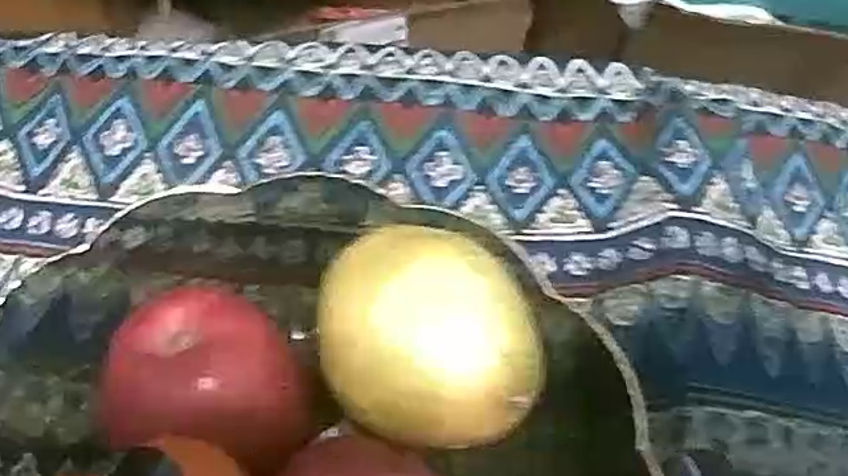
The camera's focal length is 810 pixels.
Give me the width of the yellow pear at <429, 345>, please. 6.8 centimetres.
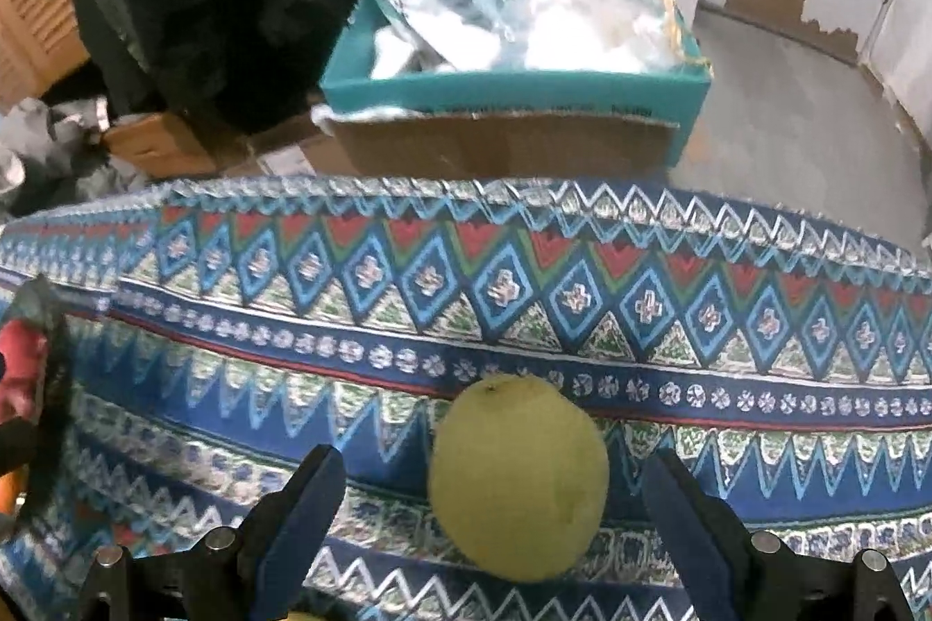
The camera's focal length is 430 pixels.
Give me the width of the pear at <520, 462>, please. 6.2 centimetres.
